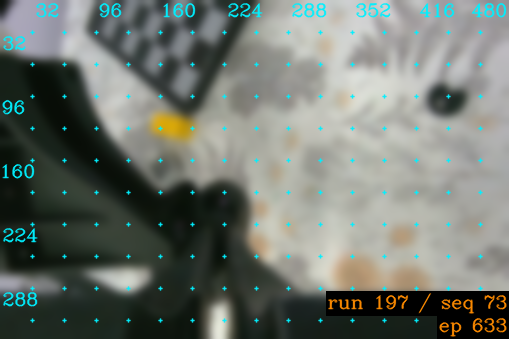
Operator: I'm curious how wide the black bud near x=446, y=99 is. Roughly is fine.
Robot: 0.02 metres
